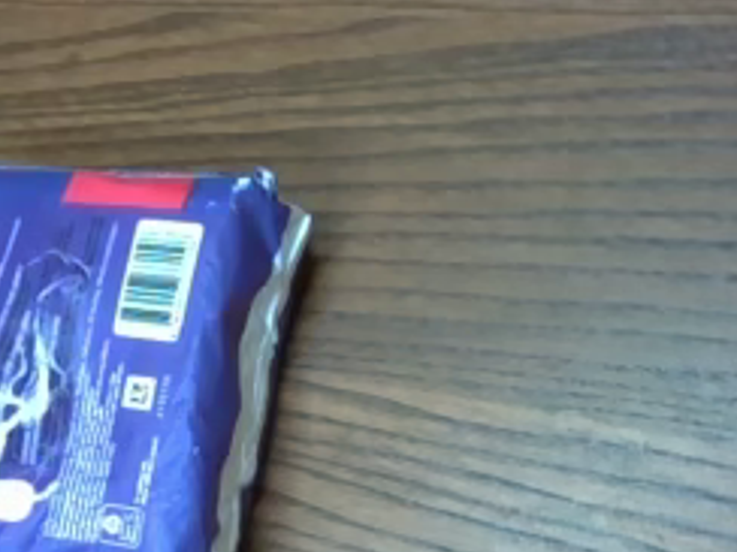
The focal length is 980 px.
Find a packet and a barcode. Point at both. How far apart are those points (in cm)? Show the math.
Packet: pixel (52, 390), depth ≈ 25.7 cm
Barcode: pixel (161, 269), depth ≈ 25.8 cm
Difference across the image ≈ 4.3 cm
Depth difference = 25.8 - 25.7 = 0.1 cm
Straight-line distance = √(difference across the image² + depth difference²) = √(4.3² + 0.1²) = 4.3 cm
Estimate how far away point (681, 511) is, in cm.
25.8
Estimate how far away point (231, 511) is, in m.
0.26
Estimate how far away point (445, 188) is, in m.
0.30
